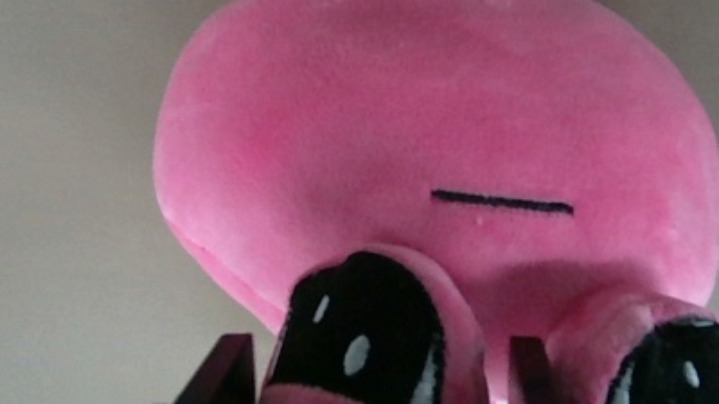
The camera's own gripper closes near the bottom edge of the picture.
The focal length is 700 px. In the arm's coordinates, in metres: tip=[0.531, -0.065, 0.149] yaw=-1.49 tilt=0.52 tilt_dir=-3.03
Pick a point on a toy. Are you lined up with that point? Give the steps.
Toy: pixel (423, 160)
Going straight down, the gripper lands at: (387, 65)
Error right in the image ~ 0.013 m
Error up in the image ~ 0.044 m (measured parallel to the ground, though from here the point appears below the landing spot)
Image right, in the arm's axes = (cos(yaw), sin(yaw)) = (cos(-1.49), sin(-1.49)) = (0.081, -0.997)
Image up, in the arm's axes = (-sin(yaw), cos(yaw)) = (0.997, 0.081)
Move = error right * image right + error up * image up = 0.013 * (0.081, -0.997) + 0.044 * (0.997, 0.081) = (0.045, -0.009) m
New position = tip + move = (0.531, -0.065) + (0.045, -0.009) = (0.576, -0.074) m
Distance to move = sqrt(0.045**2 + (-0.009)**2) = 0.046 m
Lined up (within 0.02 m)? 0.046 >= 0.02, so no
